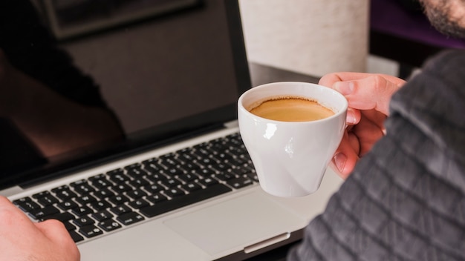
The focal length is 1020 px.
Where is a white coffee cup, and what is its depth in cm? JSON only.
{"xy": [291, 141], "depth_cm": 70.6}
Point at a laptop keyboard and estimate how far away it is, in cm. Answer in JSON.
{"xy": [145, 188], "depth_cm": 89.5}
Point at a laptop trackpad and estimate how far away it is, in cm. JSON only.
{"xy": [236, 223], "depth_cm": 84.3}
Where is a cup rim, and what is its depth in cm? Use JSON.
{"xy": [293, 83], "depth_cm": 76.6}
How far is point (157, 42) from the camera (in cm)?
95.4
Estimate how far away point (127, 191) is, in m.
0.891
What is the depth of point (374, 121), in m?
0.864
